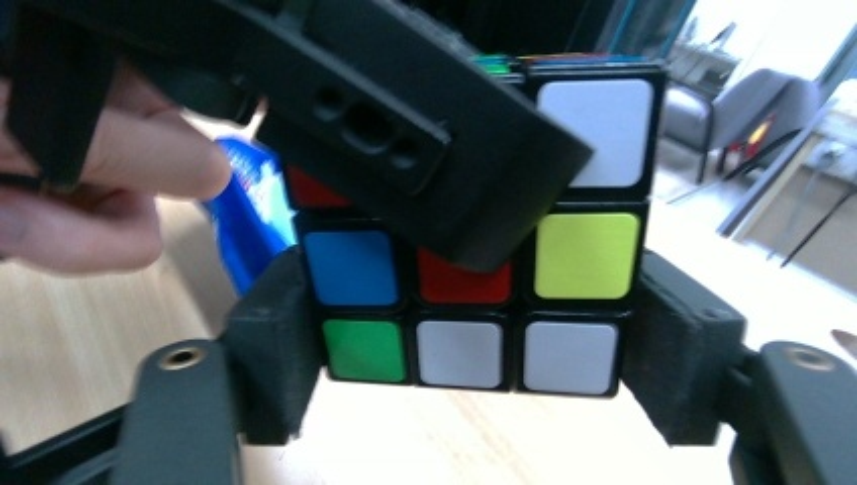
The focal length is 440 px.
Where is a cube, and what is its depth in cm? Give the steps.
Location: (566, 294)
Opposite edges: (534, 255), (635, 255)
Size in the image = 635 − 534 = 101 px
Physical size ≈ 1.7 cm
Depth = focal length × physical size / size in the image = 440 × 1.7 / 101 = 7.4 cm
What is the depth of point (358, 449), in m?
0.172
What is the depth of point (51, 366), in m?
0.170
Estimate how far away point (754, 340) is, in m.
0.304
